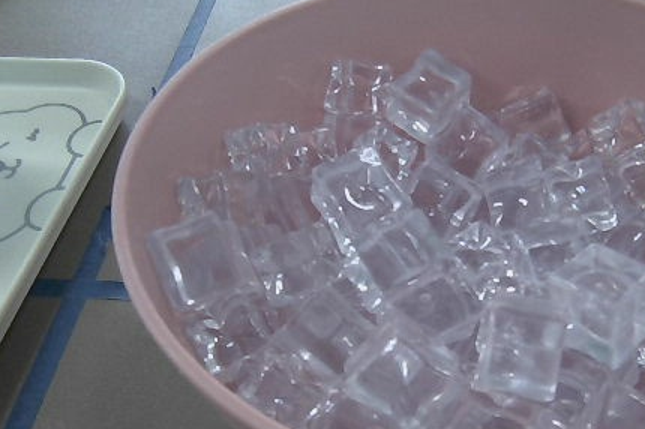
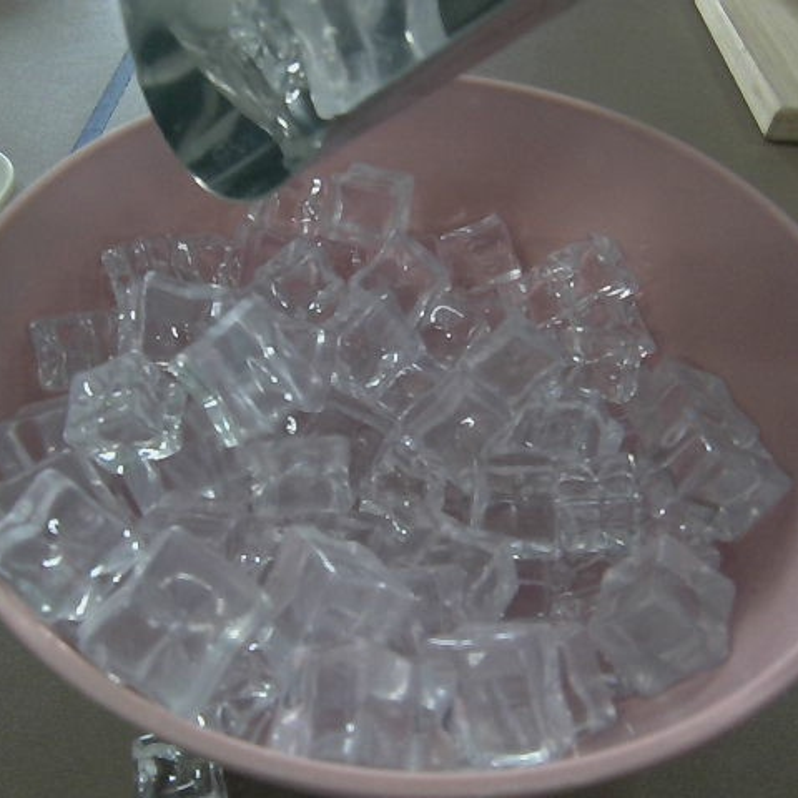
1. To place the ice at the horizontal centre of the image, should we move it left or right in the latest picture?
right
